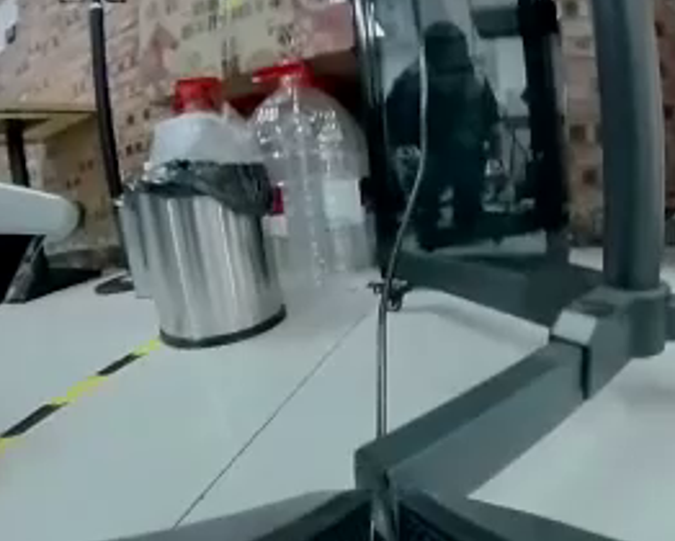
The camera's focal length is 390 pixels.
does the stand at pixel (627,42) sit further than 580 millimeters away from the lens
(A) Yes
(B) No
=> (B) No
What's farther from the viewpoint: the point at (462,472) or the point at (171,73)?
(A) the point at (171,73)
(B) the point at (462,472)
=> (A) the point at (171,73)
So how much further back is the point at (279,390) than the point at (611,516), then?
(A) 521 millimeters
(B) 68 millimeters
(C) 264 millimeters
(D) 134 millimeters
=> (C) 264 millimeters
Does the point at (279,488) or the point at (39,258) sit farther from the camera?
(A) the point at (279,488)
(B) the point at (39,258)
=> (B) the point at (39,258)
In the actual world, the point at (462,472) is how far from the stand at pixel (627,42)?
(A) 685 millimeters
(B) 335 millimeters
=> (B) 335 millimeters
